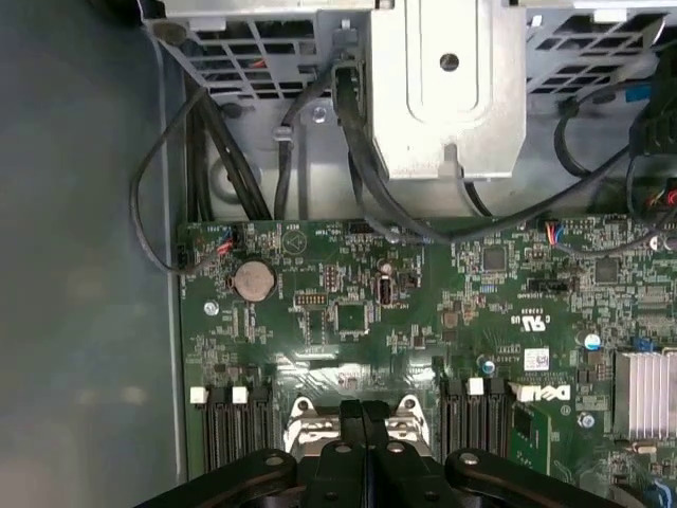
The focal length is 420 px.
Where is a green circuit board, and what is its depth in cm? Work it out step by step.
Location: (363, 316)
Edges: (181, 339), (613, 363)
Size in pixels = √((613 − 181)² + (363 − 339)²) = 433 px
Physical size ≈ 22.6 cm
Depth = focal length × physical size ÷ size in pixels = 420 × 22.6 ÷ 433 = 21.9 cm
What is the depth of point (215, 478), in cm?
9.8
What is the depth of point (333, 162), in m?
0.226
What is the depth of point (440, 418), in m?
0.219
